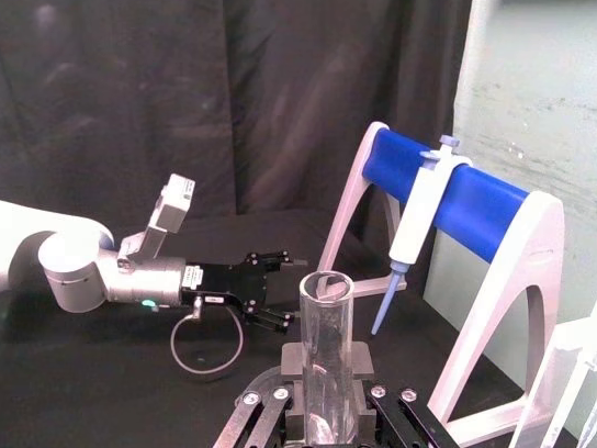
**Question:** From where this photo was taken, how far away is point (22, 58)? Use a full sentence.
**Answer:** The depth of point (22, 58) is 69.9 cm.

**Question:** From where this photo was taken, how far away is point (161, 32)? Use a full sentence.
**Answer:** The depth of point (161, 32) is 74.3 cm.

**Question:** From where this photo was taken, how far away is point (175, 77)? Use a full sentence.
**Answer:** The depth of point (175, 77) is 78.3 cm.

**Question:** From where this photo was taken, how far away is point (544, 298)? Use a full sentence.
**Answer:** The depth of point (544, 298) is 39.1 cm.

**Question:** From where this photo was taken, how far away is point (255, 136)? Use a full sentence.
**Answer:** The depth of point (255, 136) is 89.1 cm.

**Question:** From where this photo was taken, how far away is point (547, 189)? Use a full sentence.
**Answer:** The depth of point (547, 189) is 78.2 cm.

